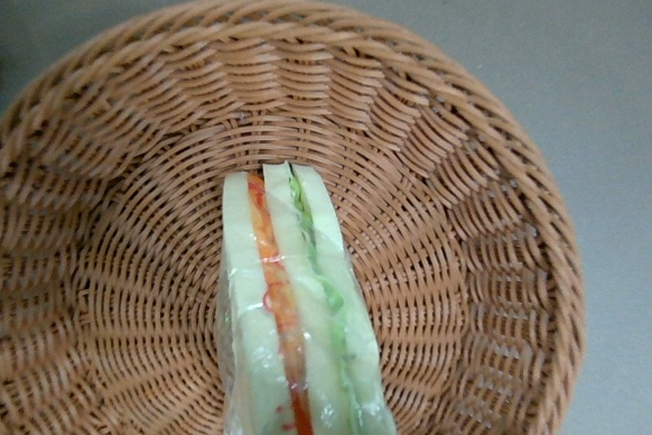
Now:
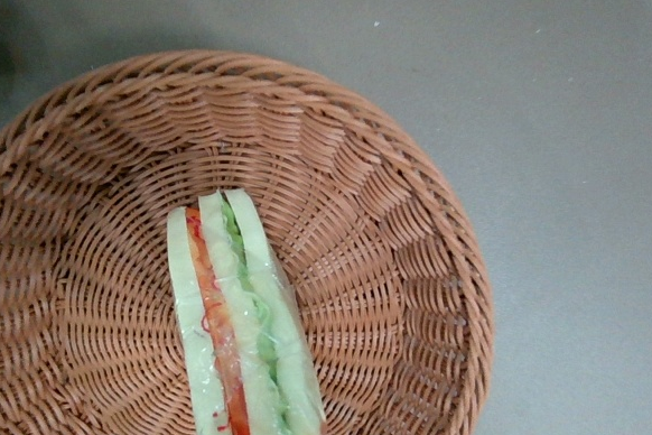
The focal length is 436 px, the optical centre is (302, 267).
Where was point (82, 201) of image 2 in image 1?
[93, 200]
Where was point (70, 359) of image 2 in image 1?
[102, 378]
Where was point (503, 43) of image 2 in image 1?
out of view
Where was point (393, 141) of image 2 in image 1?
[441, 74]
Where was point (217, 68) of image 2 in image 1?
[230, 18]
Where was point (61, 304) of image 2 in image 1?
[85, 318]
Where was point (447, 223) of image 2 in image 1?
[516, 161]
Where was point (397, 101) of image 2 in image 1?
[429, 40]
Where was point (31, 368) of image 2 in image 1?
[62, 392]
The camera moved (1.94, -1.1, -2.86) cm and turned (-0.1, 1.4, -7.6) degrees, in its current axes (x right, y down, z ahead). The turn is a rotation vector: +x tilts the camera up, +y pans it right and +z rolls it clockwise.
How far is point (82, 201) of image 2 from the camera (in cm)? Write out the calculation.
In image 1: (93, 200)
Lens distortion: small
Without the rotation = (93, 200) rotated by (0.1, -1.4, 7.6) degrees = (91, 170)
Parallax in y = 170 - 201 = -31 px
Pixels from centre = 170 - 267 = -97 px
Depth = (focal length · move down - pixels from centre · move ahead) / parallax = (436 · (-1.1) - (-97) · (-2.86)) / (-31) = (-479.6 - 277.42) / (-31) = -757.02 / (-31) = 24.4 cm
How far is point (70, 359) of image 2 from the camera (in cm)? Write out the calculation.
In image 1: (102, 378)
Lens distortion: small
Without the rotation = (102, 378) rotated by (0.1, -1.4, 7.6) degrees = (76, 350)
Parallax in y = 350 - 359 = -9 px, too small to triangulate
Depth ≈ 26.9 cm
